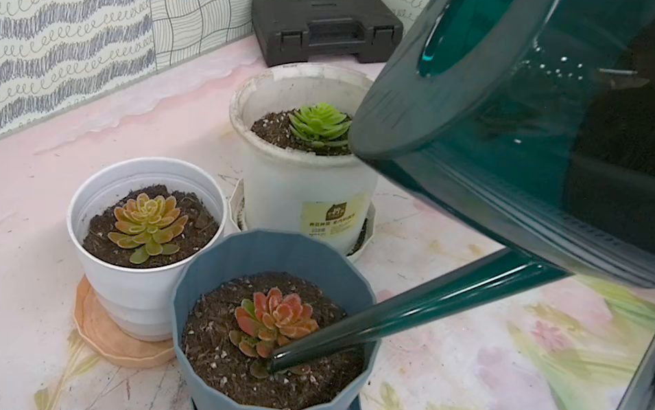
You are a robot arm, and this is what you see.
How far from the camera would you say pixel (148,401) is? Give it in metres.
0.365 metres
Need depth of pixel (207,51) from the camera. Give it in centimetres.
86.4 centimetres
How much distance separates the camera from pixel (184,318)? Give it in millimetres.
314 millimetres
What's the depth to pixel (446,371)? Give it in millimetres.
441 millimetres
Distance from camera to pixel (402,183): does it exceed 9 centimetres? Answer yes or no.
Yes
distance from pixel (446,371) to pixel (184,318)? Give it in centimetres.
24.6 centimetres
